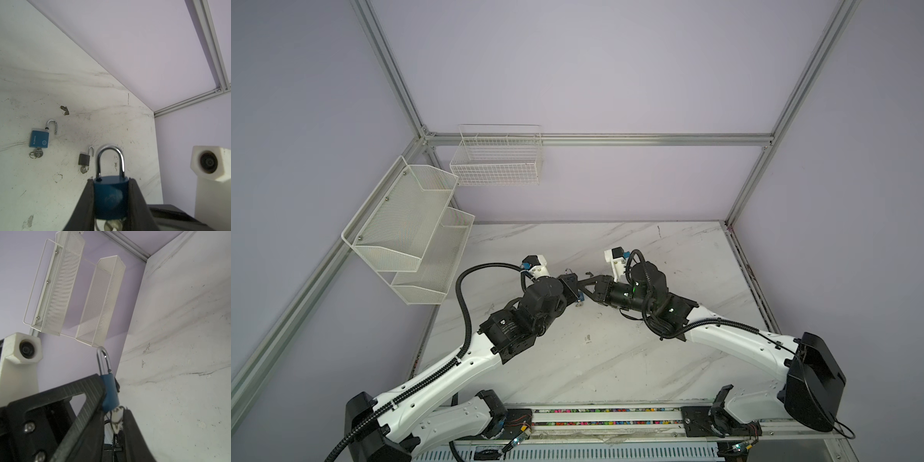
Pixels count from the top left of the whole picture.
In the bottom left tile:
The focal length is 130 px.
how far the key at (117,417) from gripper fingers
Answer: 0.2 inches
